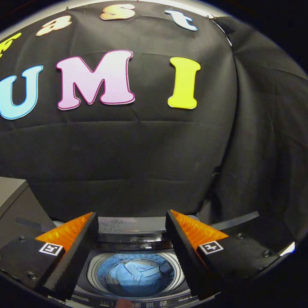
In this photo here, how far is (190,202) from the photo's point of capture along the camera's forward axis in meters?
0.780

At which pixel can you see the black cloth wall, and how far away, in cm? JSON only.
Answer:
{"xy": [121, 162], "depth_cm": 58.6}

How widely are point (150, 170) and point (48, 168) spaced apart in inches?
18.87

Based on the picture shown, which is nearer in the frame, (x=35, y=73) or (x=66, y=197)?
(x=35, y=73)

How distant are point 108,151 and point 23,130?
428 millimetres

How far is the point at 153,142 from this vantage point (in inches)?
22.95

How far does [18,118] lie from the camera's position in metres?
0.381

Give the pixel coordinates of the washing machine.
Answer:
(136, 239)

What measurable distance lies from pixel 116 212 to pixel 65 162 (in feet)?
1.376

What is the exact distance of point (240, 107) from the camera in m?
0.577

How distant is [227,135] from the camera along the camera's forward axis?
65.4 centimetres

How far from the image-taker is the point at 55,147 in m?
0.490

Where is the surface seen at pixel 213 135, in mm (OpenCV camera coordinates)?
(290, -104, 635)

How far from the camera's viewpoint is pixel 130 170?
1.996 ft

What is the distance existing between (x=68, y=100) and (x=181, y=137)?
0.500 metres

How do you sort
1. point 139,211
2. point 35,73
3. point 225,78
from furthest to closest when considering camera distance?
point 139,211
point 225,78
point 35,73

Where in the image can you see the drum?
(96, 267)

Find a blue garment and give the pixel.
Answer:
(136, 274)

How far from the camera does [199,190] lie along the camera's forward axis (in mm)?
754

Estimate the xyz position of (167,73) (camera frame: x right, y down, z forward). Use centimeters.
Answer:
(6.9, -37.6, 48.2)

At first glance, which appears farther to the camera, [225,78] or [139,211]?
[139,211]
